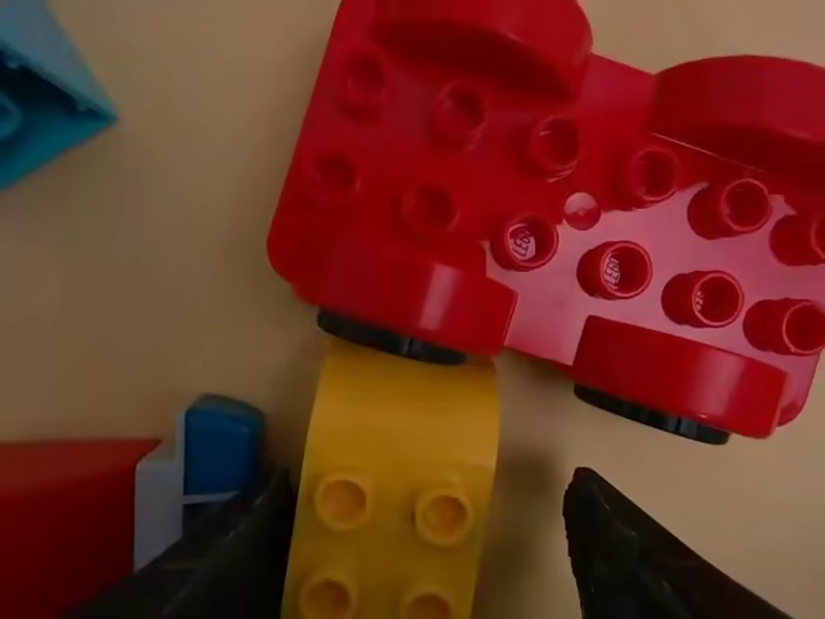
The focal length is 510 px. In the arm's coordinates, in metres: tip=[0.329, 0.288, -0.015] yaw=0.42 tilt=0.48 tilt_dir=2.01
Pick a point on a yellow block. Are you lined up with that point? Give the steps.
Yellow block: at (387, 497)
Spot straight below the gripper: (426, 497)
Error right in the image ~ -0.006 m
Error up in the image ~ 0.006 m
Image right, in the arm's axes = (cos(yaw), sin(yaw)) = (cos(0.42), sin(0.42)) = (0.913, 0.408)
Image up, in the arm's axes = (-sin(yaw), cos(yaw)) = (-0.408, 0.913)
Move = error right * image right + error up * image up = -0.006 * (0.913, 0.408) + 0.006 * (-0.408, 0.913) = (-0.008, 0.003) m
Goal = tip + move = (0.329, 0.288) + (-0.008, 0.003) = (0.321, 0.291) m
Distance to move = sqrt((-0.008)**2 + 0.003**2) = 0.009 m
Lined up (within 0.02 m)? 0.009 < 0.02, so yes
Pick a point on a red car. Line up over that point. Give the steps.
Red car: at (580, 212)
Spot straight below the gripper: (426, 497)
Error right in the image ~ 0.026 m
Error up in the image ~ 0.051 m
Image right, in the arm's axes = (cos(yaw), sin(yaw)) = (cos(0.42), sin(0.42)) = (0.913, 0.408)
Image up, in the arm's axes = (-sin(yaw), cos(yaw)) = (-0.408, 0.913)
Move = error right * image right + error up * image up = 0.026 * (0.913, 0.408) + 0.051 * (-0.408, 0.913) = (0.003, 0.057) m
Goal = tip + move = (0.329, 0.288) + (0.003, 0.057) = (0.332, 0.345) m
Distance to move = sqrt(0.003**2 + 0.057**2) = 0.057 m
Already lined up (within 0.02 m)? 0.057 >= 0.02, so no
